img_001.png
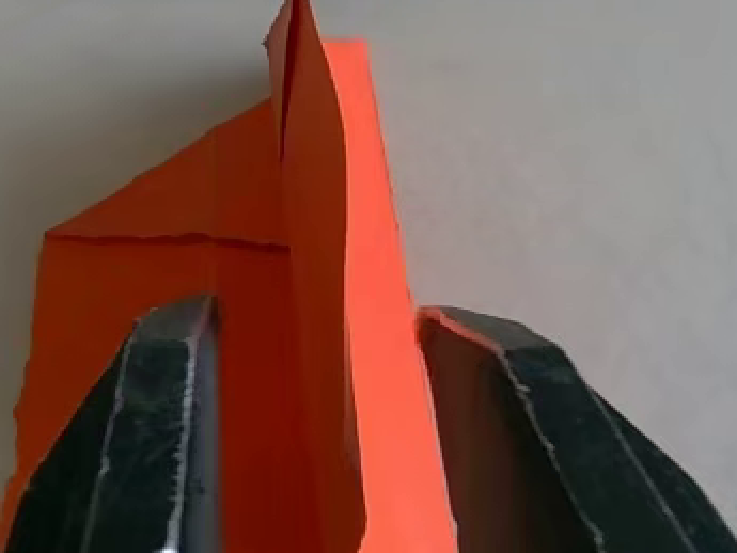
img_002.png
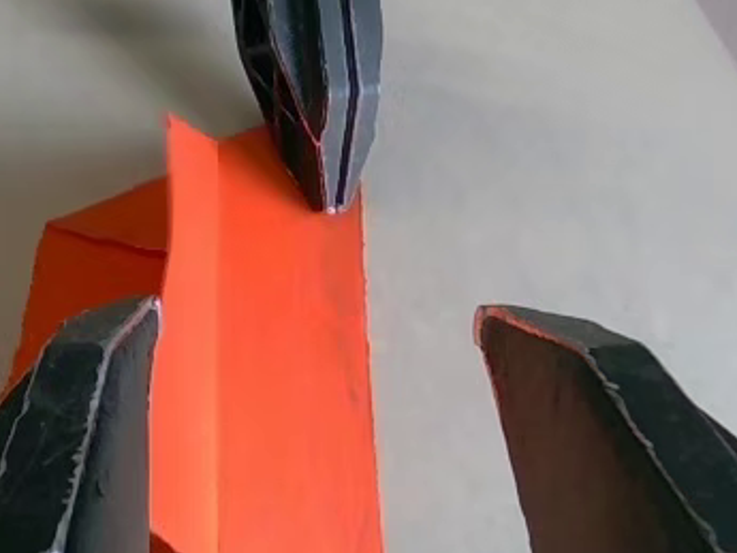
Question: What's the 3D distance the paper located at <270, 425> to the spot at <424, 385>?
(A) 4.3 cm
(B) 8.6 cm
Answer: (A) 4.3 cm

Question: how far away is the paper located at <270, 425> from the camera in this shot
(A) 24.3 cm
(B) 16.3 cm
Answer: (B) 16.3 cm

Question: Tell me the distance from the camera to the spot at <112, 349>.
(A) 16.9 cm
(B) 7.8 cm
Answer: (B) 7.8 cm

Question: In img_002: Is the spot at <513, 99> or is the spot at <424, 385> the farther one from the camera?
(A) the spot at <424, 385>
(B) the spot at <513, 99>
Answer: (B) the spot at <513, 99>

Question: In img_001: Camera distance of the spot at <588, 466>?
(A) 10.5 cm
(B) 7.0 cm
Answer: (B) 7.0 cm

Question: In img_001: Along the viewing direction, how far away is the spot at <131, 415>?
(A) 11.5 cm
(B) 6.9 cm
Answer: (B) 6.9 cm

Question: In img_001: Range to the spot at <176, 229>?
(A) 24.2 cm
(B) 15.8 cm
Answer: (B) 15.8 cm

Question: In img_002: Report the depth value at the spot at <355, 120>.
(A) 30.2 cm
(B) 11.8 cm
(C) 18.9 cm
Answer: (C) 18.9 cm

